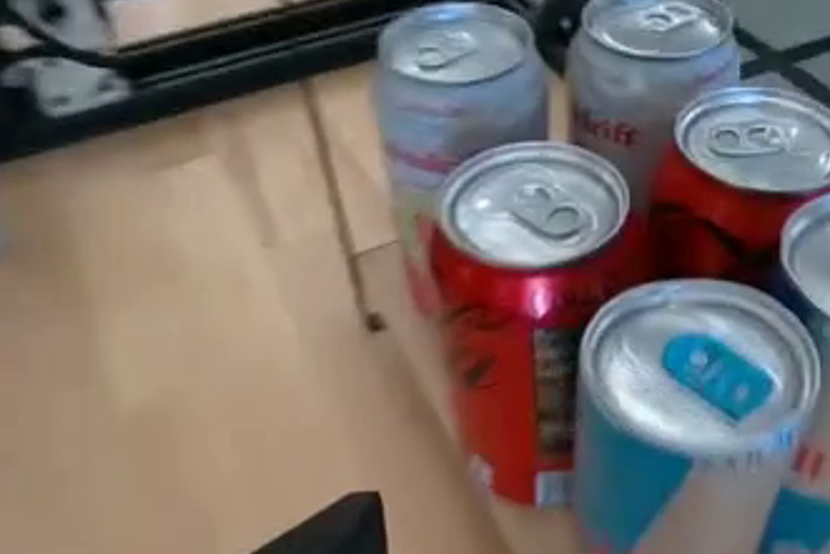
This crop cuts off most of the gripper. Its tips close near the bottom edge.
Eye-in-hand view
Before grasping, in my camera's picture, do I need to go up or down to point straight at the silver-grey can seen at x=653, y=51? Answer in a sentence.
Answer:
In the wrist camera frame, the gripper points at the silver-grey can seen at x=653, y=51 by going up.
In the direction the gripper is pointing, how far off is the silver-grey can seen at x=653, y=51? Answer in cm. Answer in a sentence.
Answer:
Along the tool axis, the silver-grey can seen at x=653, y=51 sits beyond the tool tip by 21.5 cm.
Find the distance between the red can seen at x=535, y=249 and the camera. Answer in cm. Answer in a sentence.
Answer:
The camera is separated from the red can seen at x=535, y=249 by 22.0 cm.
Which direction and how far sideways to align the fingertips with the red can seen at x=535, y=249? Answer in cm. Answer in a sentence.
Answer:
The left-right offset of the red can seen at x=535, y=249 with respect to the end effector is 1.2 cm to the left.
